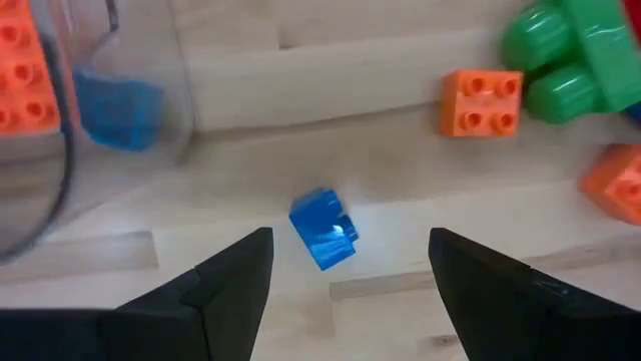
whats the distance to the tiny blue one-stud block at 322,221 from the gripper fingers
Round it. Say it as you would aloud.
Two inches
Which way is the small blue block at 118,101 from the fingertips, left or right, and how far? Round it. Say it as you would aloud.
Left: four inches
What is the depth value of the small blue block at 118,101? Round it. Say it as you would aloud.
Six inches
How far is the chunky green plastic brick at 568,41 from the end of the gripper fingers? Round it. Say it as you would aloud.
Five inches
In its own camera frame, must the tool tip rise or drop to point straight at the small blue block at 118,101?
Up
